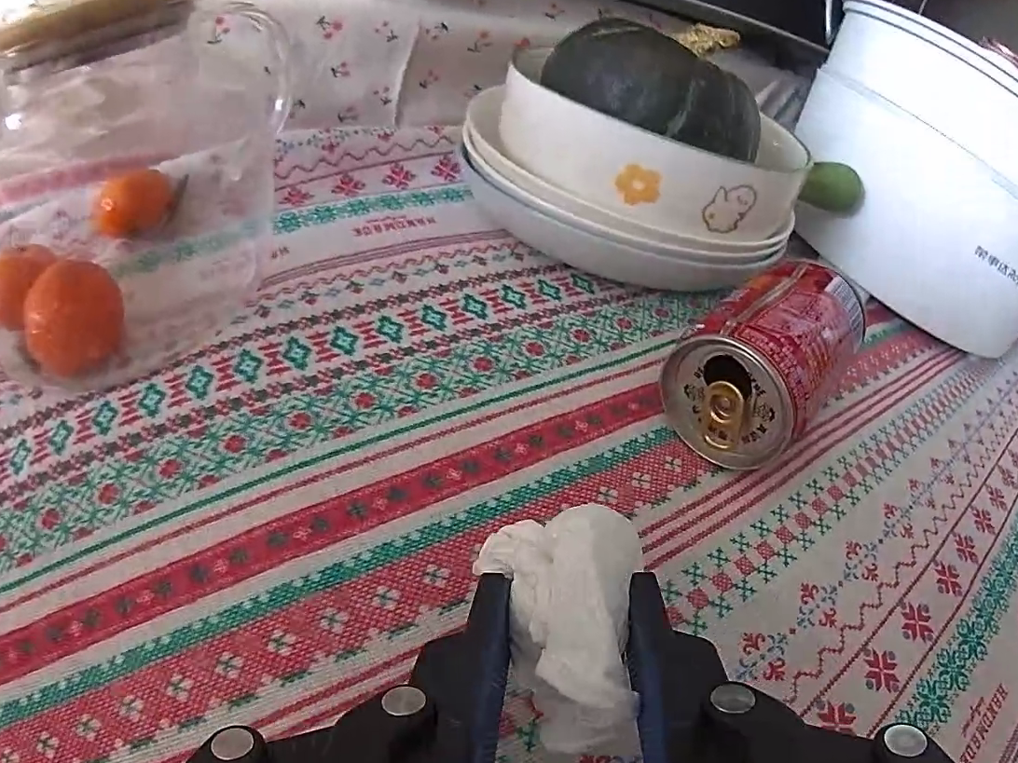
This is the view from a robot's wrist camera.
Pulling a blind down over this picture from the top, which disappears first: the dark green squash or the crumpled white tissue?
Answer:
the dark green squash
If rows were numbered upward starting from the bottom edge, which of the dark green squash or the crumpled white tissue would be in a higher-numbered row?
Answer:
the dark green squash
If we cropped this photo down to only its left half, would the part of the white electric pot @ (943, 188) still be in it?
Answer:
no
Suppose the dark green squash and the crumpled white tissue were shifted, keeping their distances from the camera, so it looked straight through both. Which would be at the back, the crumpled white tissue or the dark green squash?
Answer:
the dark green squash
